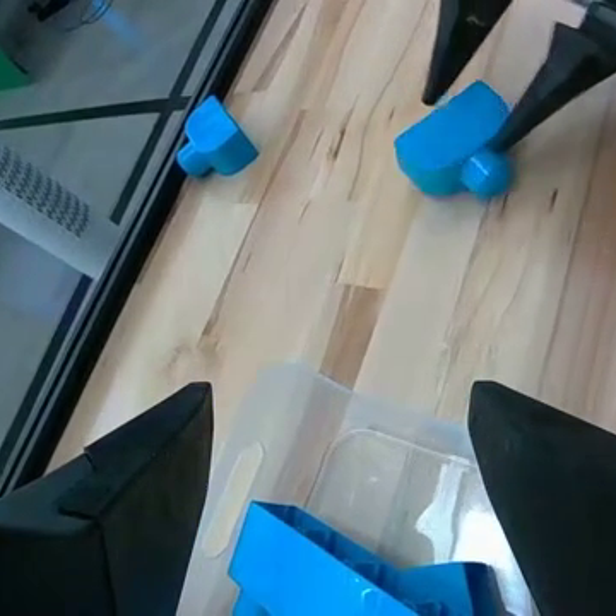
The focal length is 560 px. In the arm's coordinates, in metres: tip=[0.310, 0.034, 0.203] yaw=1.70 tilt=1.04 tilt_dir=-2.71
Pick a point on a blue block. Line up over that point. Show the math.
Blue block: pixel (325, 565)
Spot straight below the gripper: (502, 571)
Gap right in the picture ~ -0.061 m
Gap up in the picture ~ -0.002 m
Picture right, in the arm's axes = (cos(yaw), sin(yaw)) = (cos(1.70), sin(1.70)) = (-0.129, 0.992)
Picture up, in the arm's axes = (-sin(yaw), cos(yaw)) = (-0.992, -0.129)
Move = gap right * picture right + gap up * picture up = -0.061 * (-0.129, 0.992) + (-0.002) * (-0.992, -0.129) = (0.010, -0.060) m
Goal = tip + move = (0.310, 0.034) + (0.010, -0.060) = (0.320, -0.026) m
Length of the move = sqrt(0.010**2 + (-0.060)**2) = 0.061 m
Lined up to begin with (within 0.02 m)? 0.061 >= 0.02, so no
